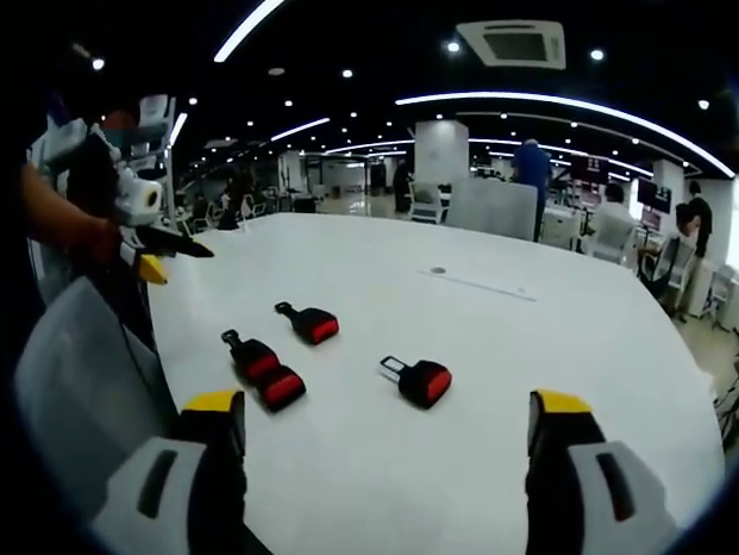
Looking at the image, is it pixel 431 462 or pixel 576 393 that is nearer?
pixel 431 462

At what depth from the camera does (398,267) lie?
649 millimetres

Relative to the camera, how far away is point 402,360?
0.320 metres

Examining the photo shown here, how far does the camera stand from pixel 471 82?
9.612 ft

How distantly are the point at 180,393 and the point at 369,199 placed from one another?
583.9cm

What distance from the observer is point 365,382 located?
0.928ft

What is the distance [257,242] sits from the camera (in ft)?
3.235

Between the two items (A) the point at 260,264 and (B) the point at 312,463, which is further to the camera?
(A) the point at 260,264

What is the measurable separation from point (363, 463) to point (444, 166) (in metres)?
5.215

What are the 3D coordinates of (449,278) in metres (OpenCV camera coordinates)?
(0.191, 0.001, 0.581)

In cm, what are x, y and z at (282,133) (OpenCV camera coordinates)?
(-212.6, -347.9, 511.9)

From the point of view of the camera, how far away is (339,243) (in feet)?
2.894

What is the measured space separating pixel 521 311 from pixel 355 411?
0.368m

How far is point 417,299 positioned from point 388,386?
0.233m

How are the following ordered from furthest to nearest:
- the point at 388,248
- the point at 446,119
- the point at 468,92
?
the point at 446,119 > the point at 468,92 > the point at 388,248

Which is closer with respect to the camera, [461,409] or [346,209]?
[461,409]

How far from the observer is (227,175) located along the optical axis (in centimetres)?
531.3

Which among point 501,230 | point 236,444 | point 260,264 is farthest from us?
point 501,230

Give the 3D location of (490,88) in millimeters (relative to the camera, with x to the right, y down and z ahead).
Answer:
(1947, -3121, 2886)

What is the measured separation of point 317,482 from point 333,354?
189 mm

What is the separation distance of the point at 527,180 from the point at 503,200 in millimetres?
1588

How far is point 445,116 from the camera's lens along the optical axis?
4.387 m

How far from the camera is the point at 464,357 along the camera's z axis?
0.315m
